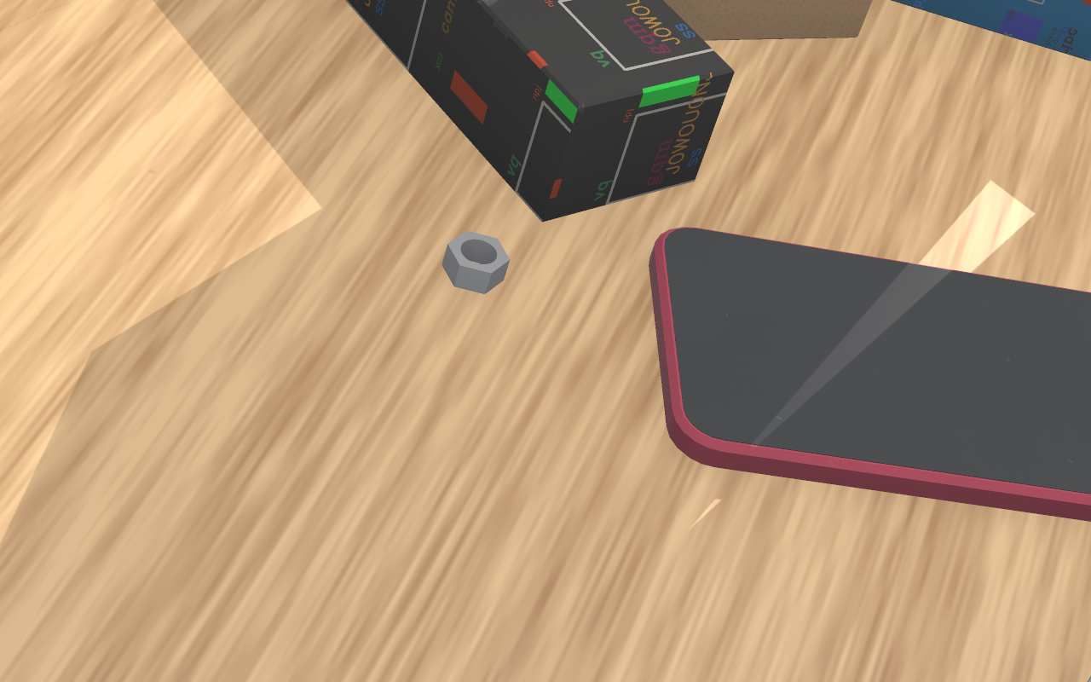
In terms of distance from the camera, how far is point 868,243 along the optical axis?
0.604m

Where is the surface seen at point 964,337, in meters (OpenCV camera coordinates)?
(0.099, -0.001, 0.572)

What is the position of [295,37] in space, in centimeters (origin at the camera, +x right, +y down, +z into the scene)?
(-6.3, -7.7, 60.9)

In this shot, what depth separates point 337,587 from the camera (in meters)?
0.479

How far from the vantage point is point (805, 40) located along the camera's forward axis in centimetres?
66.5

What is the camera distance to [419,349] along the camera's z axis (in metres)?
0.535

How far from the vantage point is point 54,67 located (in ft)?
1.892

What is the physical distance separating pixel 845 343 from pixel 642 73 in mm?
80

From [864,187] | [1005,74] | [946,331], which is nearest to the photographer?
[946,331]

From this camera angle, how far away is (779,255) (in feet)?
1.896

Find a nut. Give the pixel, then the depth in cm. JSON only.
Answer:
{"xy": [480, 254], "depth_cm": 56.0}

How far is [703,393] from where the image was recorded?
535mm

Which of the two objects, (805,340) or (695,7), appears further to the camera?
(695,7)

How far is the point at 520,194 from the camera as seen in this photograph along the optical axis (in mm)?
582

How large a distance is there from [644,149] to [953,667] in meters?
0.151

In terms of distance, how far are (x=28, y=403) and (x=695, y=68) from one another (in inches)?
7.14

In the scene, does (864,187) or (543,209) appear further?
(864,187)

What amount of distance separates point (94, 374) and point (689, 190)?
0.552 ft
